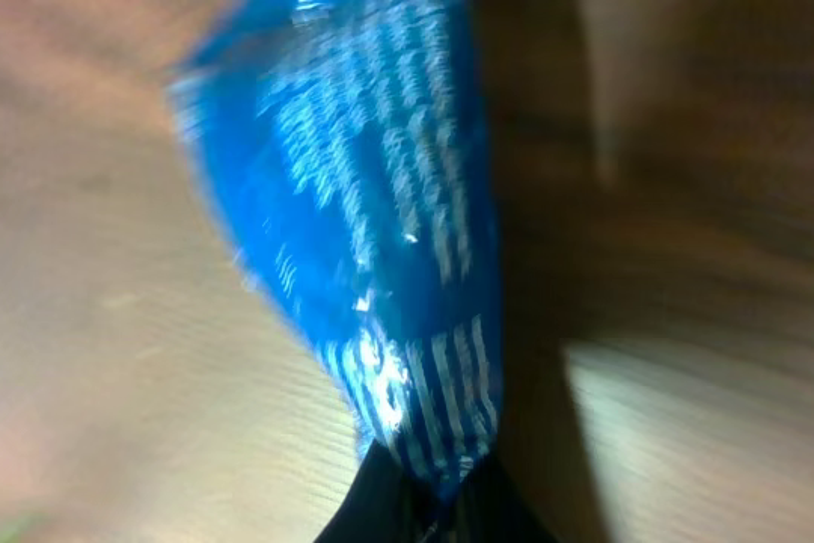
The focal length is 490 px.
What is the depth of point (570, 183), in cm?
8.3
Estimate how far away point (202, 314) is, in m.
0.131
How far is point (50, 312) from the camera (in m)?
0.159
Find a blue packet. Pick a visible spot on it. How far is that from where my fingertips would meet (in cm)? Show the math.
Where the fingertips would meet: pixel (419, 449), depth ≈ 9.5 cm
Blue packet: pixel (332, 128), depth ≈ 7.0 cm
Ahead = object depth − fingertip depth = 7.0 − 9.5 = -2.5 cm
Right of the fingertips ≈ -1.2 cm
Down from the fingertips ≈ -5.5 cm
Straight-line distance = √(ahead² + right² + down²) = √((-2.5)² + (-1.2)² + (-5.5)²) = 6.2 cm
